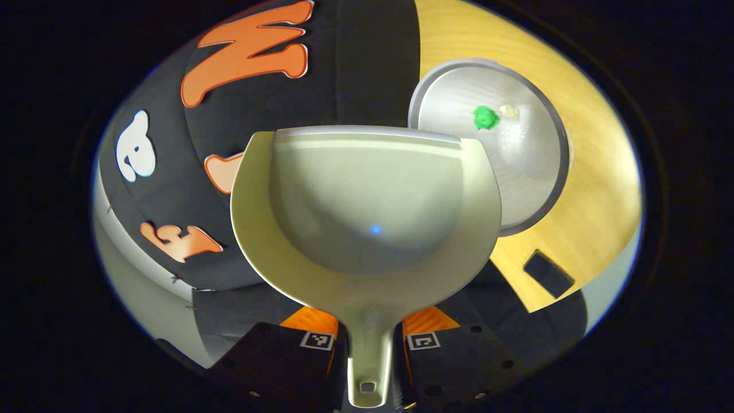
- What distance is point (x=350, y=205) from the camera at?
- ~14.9 cm
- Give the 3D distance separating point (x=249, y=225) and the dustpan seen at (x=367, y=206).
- ~9.4 cm
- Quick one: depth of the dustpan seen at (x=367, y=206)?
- ~14.9 cm
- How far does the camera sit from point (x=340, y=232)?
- ~14.9 cm
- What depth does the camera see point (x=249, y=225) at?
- ~11.4 cm
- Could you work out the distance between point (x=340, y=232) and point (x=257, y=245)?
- ~6.8 cm
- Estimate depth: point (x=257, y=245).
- ~11.0 cm
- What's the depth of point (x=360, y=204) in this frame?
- ~14.9 cm
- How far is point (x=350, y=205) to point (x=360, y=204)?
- ~0.9 cm
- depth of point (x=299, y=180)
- ~14.8 cm
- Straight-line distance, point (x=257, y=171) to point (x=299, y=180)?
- ~3.8 cm
